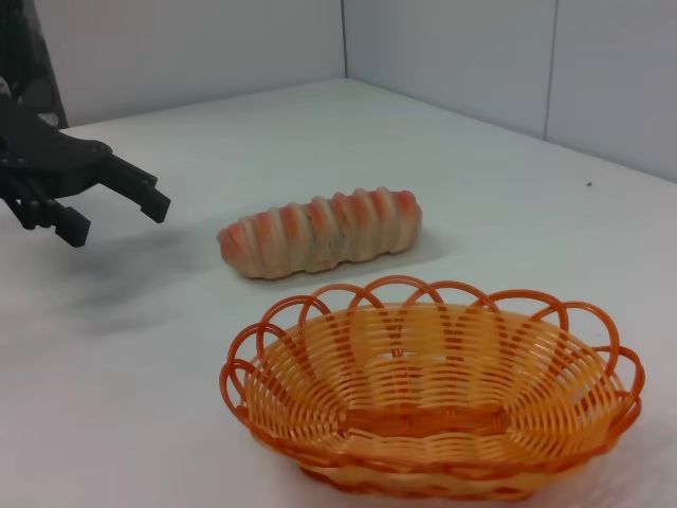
<question>Work out how far the surface at (226,250) is from the camera's viewpoint.</question>
<answer>Roughly 44.3 centimeters.</answer>
<question>I'd like to know the distance between the surface at (436,401) and the surface at (158,464).</question>
<answer>Roughly 13.5 centimeters.</answer>
<question>depth of the surface at (533,18)</question>
<answer>Roughly 64.8 centimeters.</answer>
